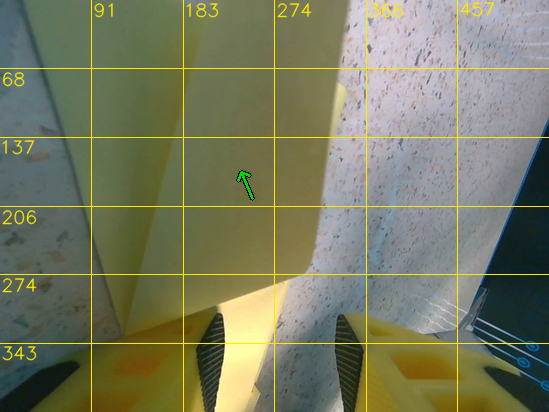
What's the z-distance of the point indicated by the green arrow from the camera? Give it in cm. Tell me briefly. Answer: About 8.1 cm.
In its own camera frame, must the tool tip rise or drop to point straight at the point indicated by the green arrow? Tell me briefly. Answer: Up, in the camera frame.
